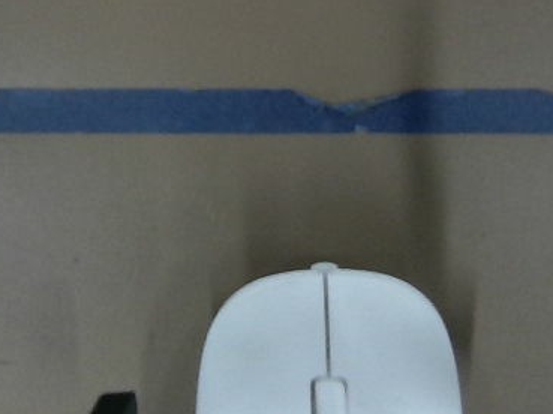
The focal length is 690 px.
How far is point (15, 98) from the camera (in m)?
0.154
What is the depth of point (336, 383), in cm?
14.5
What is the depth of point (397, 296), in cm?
14.9
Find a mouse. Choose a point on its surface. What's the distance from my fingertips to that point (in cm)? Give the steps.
Where the fingertips would meet: at (346, 409), depth ≈ 16.0 cm
Mouse: at (328, 411), depth ≈ 14.5 cm
Forward = object depth − fingertip depth = 14.5 − 16.0 = -1.5 cm
Right of the fingertips ≈ -0.5 cm
Down from the fingertips ≈ -0.5 cm
Distance = √(forward² + right² + down²) = √((-1.5)² + (-0.5)² + (-0.5)²) = 1.7 cm
